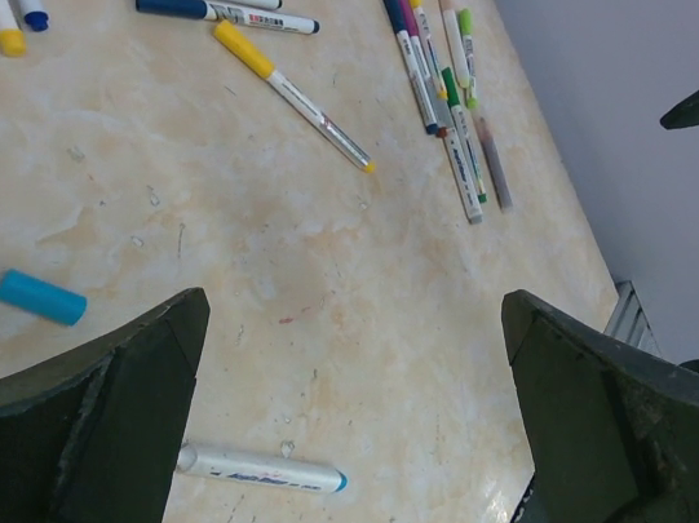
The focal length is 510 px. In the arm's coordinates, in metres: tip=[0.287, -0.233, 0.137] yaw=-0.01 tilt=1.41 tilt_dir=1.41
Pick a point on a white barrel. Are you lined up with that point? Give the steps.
White barrel: at (200, 460)
Spot straight below the gripper: (177, 373)
Offset right in the picture ≈ 0.013 m
Offset up in the picture ≈ -0.037 m
Picture right, in the arm's axes = (cos(yaw), sin(yaw)) = (cos(-0.01), sin(-0.01)) = (1.000, -0.010)
Picture up, in the arm's axes = (-sin(yaw), cos(yaw)) = (0.010, 1.000)
Move = offset right × picture right + offset up × picture up = 0.013 × (1.000, -0.010) + (-0.037) × (0.010, 1.000) = (0.013, -0.037) m
New position = tip + move = (0.287, -0.233) + (0.013, -0.037) = (0.300, -0.270) m
Length of the move = √(0.013² + (-0.037)²) = 0.039 m
Lined up (within 0.02 m)? 0.039 ≥ 0.02, so no
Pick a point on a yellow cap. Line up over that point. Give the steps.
Yellow cap: at (226, 31)
Spot straight below the gripper: (177, 373)
Offset right in the picture ≈ -0.013 m (measured in the arm's xy plane; from this camera angle, the point appears right of the landing spot)
Offset up in the picture ≈ 0.198 m
Picture right, in the arm's axes = (cos(yaw), sin(yaw)) = (cos(-0.01), sin(-0.01)) = (1.000, -0.010)
Picture up, in the arm's axes = (-sin(yaw), cos(yaw)) = (0.010, 1.000)
Move = offset right × picture right + offset up × picture up = -0.013 × (1.000, -0.010) + 0.198 × (0.010, 1.000) = (-0.011, 0.198) m
New position = tip + move = (0.287, -0.233) + (-0.011, 0.198) = (0.276, -0.035) m
Length of the move = √((-0.011)² + 0.198²) = 0.198 m
Lined up before the move (within 0.02 m)? 0.198 ≥ 0.02, so no
